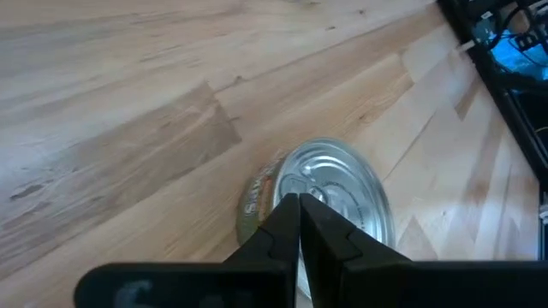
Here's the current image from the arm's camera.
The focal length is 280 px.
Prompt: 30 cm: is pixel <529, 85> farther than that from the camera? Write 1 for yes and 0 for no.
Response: 1

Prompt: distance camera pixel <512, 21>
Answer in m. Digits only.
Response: 0.489

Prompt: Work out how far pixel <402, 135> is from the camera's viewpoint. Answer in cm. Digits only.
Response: 27.6

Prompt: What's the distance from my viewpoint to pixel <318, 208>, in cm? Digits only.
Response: 9.0

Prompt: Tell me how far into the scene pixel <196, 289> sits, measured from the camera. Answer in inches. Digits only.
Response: 1.4

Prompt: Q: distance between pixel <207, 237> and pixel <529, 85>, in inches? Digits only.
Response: 24.9

